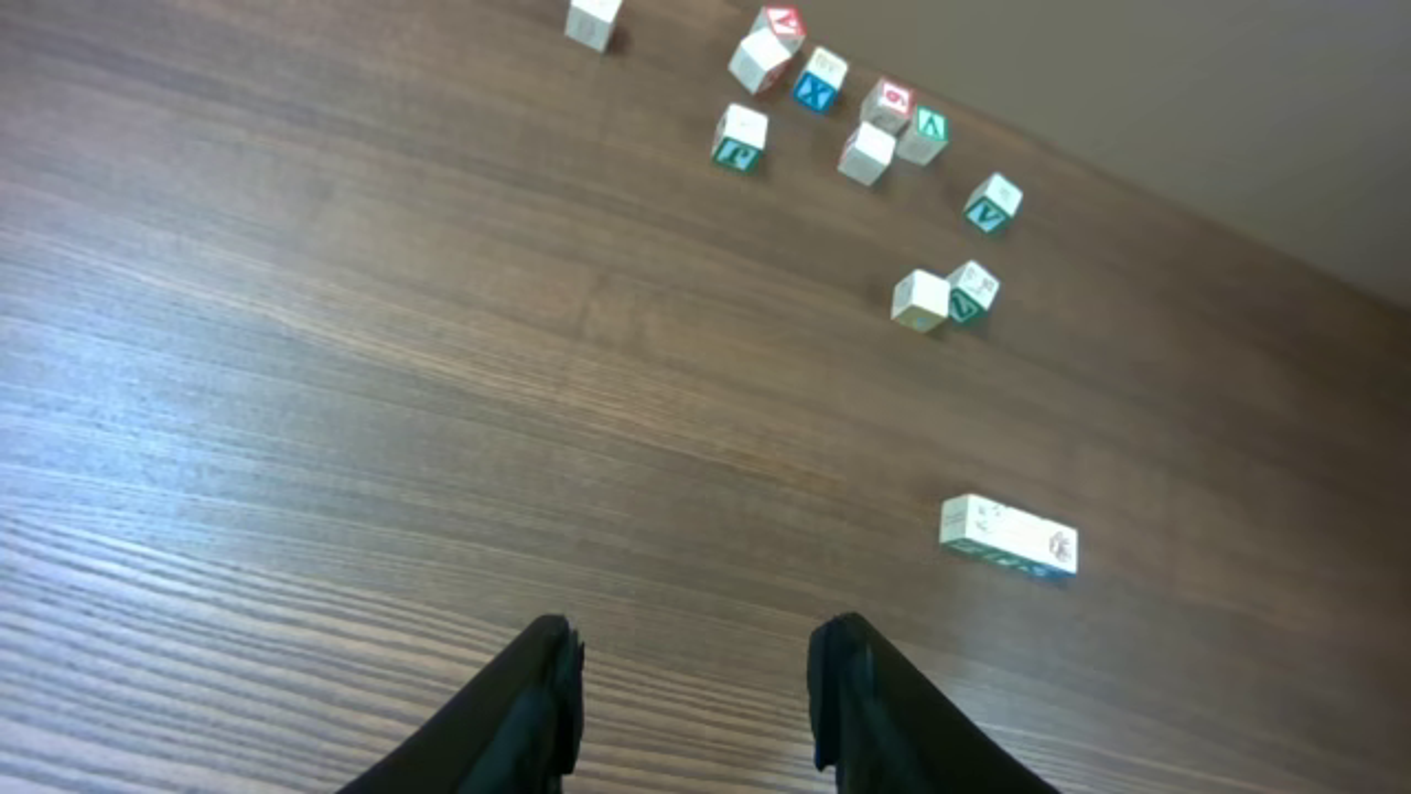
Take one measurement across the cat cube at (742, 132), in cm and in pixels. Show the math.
Actual size ≈ 4.1 cm
Opposite edges: (730, 168), (749, 112)
Size in pixels = √((749 - 730)² + (168 - 112)²) = 59 px
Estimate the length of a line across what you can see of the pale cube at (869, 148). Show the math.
Actual size ≈ 3.8 cm
Opposite edges: (854, 177), (880, 131)
Size in pixels = √((880 - 854)² + (177 - 131)²) = 53 px
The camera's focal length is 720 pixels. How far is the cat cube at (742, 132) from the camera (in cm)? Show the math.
Depth = focal length × actual size / size in pixels = 720 × 4.1 / 59 = 50.0 cm
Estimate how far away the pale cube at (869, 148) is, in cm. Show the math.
Depth = focal length × actual size / size in pixels = 720 × 3.8 / 53 = 51.6 cm
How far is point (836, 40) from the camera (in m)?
0.609
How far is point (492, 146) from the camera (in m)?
0.465
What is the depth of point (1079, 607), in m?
0.498
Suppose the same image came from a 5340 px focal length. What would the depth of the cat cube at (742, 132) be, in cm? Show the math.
Depth = focal length × actual size / size in pixels = 5340 × 4.1 / 59 = 371.1 cm
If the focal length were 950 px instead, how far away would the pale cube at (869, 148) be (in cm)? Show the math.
Depth = focal length × actual size / size in pixels = 950 × 3.8 / 53 = 68.1 cm
